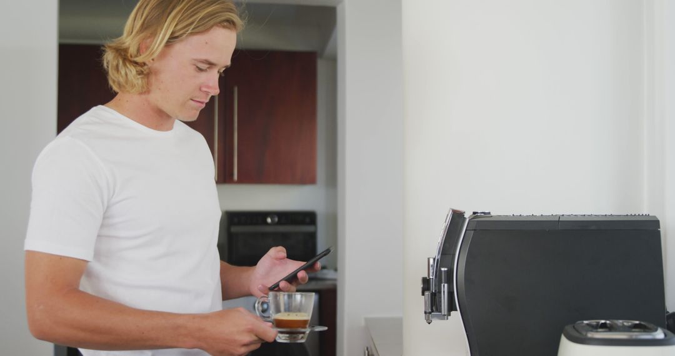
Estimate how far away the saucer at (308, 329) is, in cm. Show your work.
Edges: (274, 329), (328, 328)
True size ≈ 10.3 cm
Size in pixels = √((328 - 274)² + (329 - 328)²) = 54 px
Focal length ≈ 660 px
Depth = focal length × true size / size in pixels = 660 × 10.3 / 54 = 125.9 cm
